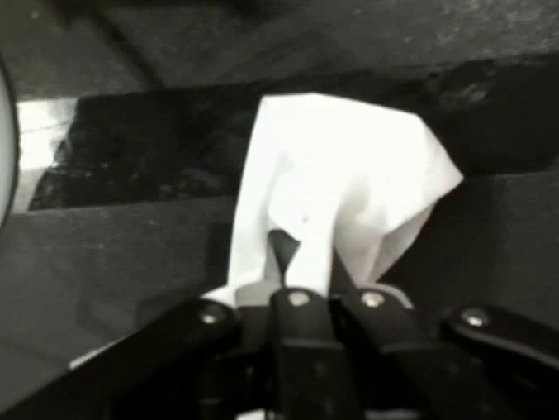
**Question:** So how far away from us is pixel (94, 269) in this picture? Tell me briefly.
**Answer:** Looks like 17.4 cm.

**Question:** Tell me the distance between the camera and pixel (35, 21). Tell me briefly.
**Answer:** Close to 16.0 cm.

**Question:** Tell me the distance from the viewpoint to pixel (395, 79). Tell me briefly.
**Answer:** About 16.8 cm.

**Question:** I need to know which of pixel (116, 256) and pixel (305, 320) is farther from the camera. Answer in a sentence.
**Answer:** That's pixel (116, 256).

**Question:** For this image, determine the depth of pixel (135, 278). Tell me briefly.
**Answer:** Estimated at 17.5 cm.

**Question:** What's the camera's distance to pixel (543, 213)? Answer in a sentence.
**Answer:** That's 17.7 cm.

